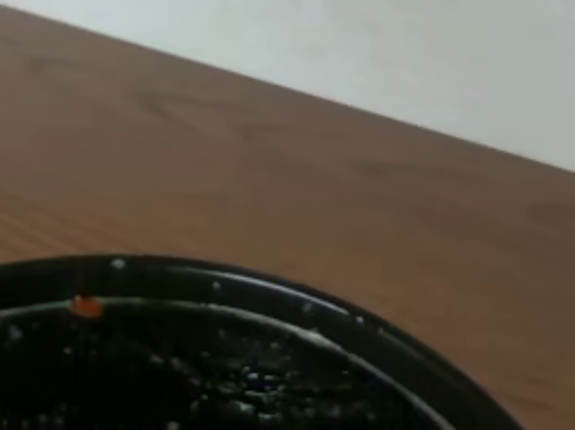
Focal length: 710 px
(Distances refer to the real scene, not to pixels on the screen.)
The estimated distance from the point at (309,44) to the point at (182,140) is 16 centimetres.
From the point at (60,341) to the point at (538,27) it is 42 centimetres.
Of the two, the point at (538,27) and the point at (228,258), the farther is the point at (538,27).
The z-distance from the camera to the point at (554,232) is 51 centimetres.
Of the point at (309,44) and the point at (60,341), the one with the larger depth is the point at (309,44).
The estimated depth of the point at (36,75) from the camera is 61 centimetres.
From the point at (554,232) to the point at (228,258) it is 24 centimetres.
